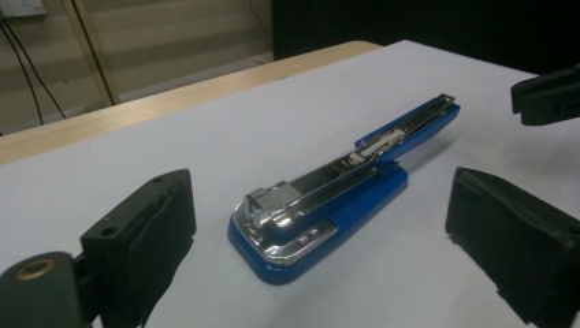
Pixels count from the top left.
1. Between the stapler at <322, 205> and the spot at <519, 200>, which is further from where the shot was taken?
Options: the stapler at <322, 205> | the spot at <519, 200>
the stapler at <322, 205>
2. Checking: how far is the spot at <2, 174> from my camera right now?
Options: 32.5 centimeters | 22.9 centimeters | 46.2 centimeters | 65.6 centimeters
22.9 centimeters
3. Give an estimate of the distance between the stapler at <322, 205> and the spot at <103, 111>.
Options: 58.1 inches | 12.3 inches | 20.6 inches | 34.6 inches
12.3 inches
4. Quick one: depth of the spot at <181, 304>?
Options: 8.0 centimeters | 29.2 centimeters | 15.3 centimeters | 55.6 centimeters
15.3 centimeters
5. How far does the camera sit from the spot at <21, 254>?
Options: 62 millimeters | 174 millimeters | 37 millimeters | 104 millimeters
174 millimeters
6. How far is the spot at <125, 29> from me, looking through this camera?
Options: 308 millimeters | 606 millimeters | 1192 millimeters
1192 millimeters
